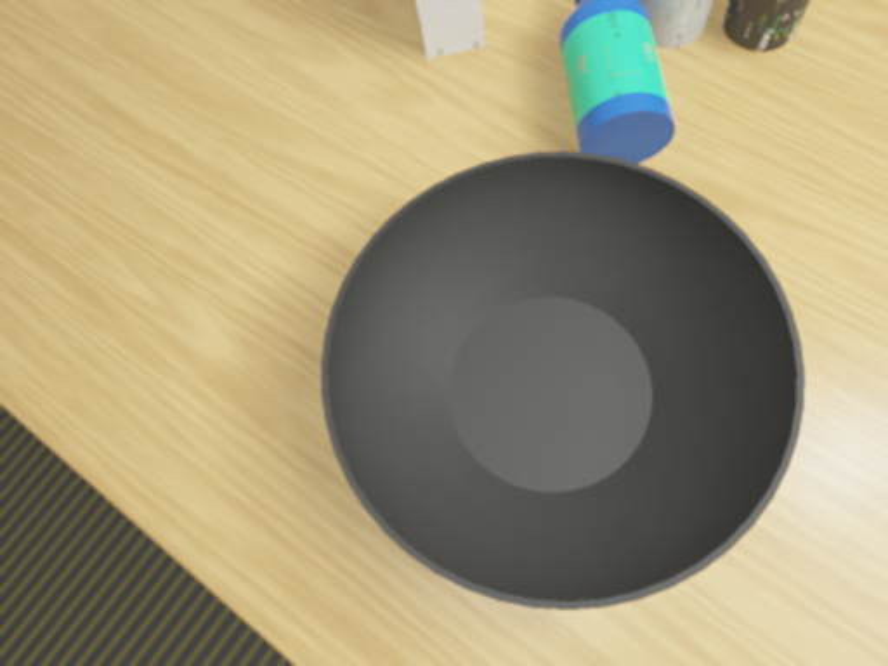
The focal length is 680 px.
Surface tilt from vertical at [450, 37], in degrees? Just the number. 0
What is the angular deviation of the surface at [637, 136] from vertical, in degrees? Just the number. 0
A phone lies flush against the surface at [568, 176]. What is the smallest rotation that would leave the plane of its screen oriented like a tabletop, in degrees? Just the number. 69
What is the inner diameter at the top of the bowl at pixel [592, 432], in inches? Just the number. 9.8
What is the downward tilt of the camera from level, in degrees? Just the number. 69
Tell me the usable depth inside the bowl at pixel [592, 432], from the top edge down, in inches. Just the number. 3.0
